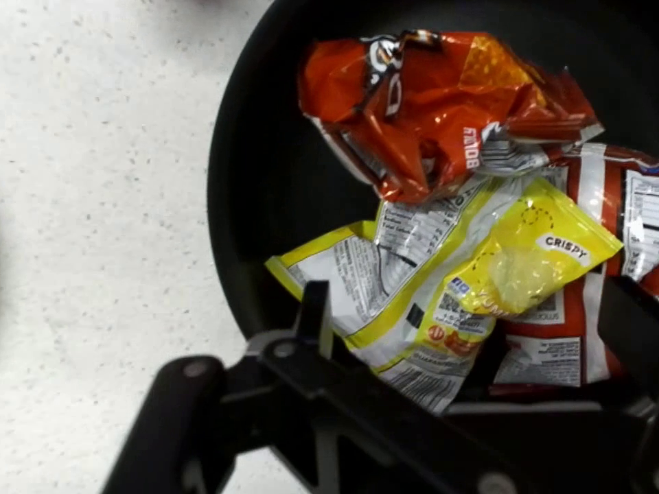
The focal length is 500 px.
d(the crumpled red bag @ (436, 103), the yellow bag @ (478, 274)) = 8.8 centimeters.
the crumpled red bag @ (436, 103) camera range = 20.6 centimeters.
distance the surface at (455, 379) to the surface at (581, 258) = 8.8 centimeters.
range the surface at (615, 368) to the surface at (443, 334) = 10.3 centimeters.
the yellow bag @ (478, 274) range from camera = 24.3 centimeters.
